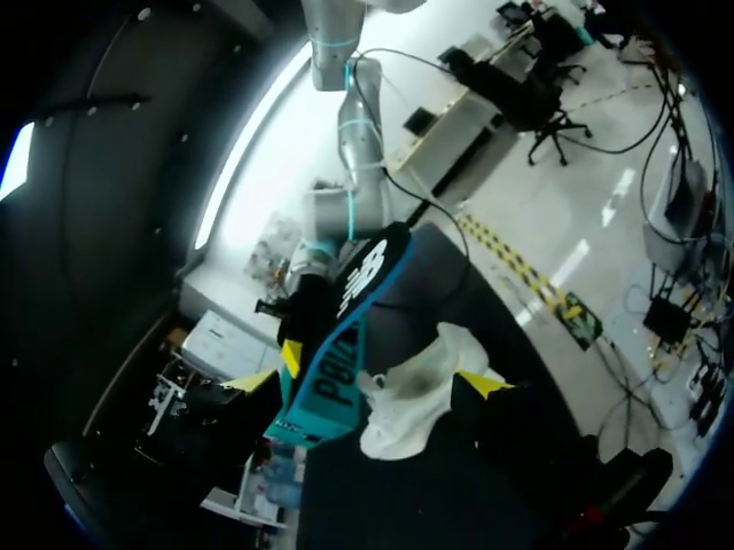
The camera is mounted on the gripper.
need distance the spot at pixel (523, 172) to the spot at pixel (487, 238)
Answer in m.
Answer: About 0.74 m.
camera to the spot at pixel (334, 126) distance pls
Answer in m.
Answer: About 2.55 m.
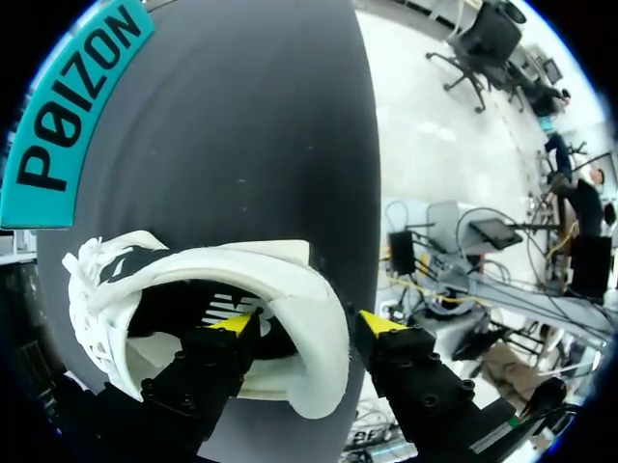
need distance the spot at pixel (483, 228) to the spot at pixel (167, 136)
Answer in m.
Answer: About 0.96 m.
camera to the spot at pixel (187, 125) distance pls
Answer in m.
Answer: About 0.15 m.
